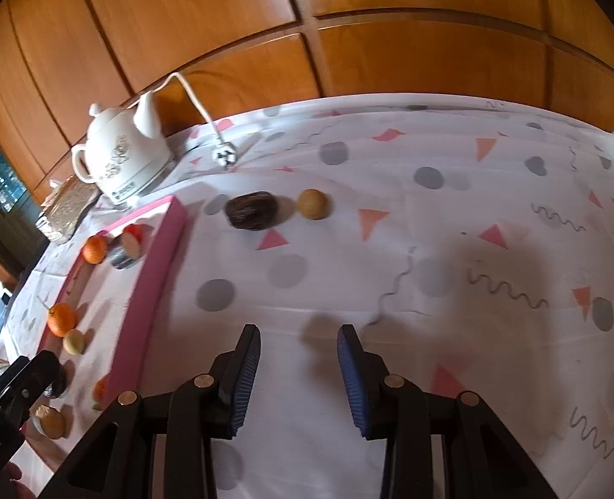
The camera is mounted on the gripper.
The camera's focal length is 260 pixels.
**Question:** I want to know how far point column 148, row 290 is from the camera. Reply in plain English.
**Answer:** Roughly 18.3 cm from the viewpoint.

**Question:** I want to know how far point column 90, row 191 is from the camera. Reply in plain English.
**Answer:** Roughly 47.8 cm from the viewpoint.

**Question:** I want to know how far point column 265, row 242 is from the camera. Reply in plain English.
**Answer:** Roughly 21.2 cm from the viewpoint.

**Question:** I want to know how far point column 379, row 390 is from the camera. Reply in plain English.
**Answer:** Roughly 7.4 cm from the viewpoint.

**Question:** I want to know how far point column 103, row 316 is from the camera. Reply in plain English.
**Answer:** Roughly 20.2 cm from the viewpoint.

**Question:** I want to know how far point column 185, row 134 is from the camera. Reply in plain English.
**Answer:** Roughly 42.6 cm from the viewpoint.

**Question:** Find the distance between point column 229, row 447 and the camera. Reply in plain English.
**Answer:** 11.0 cm, roughly.

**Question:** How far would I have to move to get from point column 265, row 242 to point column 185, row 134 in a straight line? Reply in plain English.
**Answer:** It comes to 36.2 cm.

